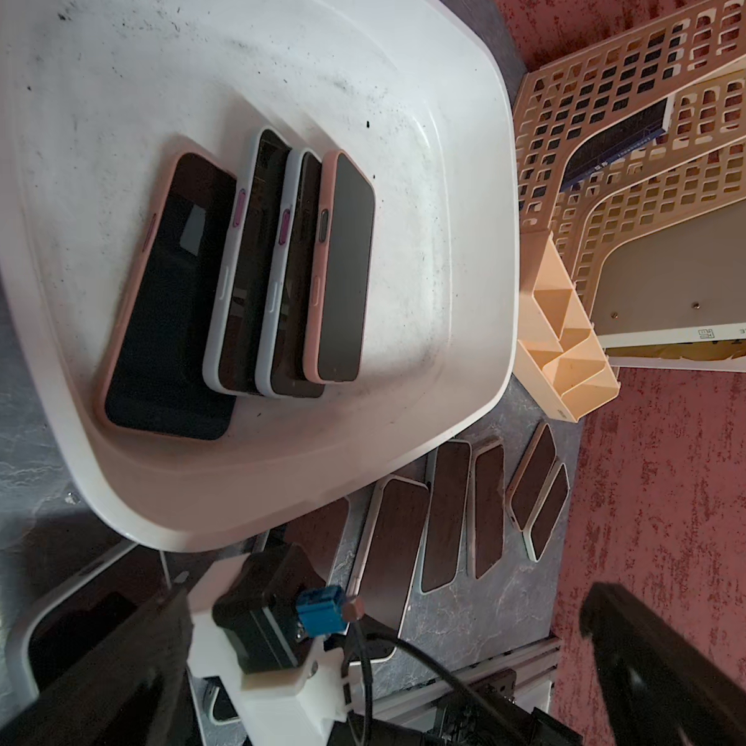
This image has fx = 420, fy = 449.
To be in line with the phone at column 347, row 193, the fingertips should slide 3.0 centimetres to the left.
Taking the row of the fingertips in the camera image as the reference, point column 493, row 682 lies below it.
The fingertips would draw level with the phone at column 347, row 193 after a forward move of 25.1 centimetres.
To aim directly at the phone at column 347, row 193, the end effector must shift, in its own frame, up.
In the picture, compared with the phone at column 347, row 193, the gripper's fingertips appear lower.
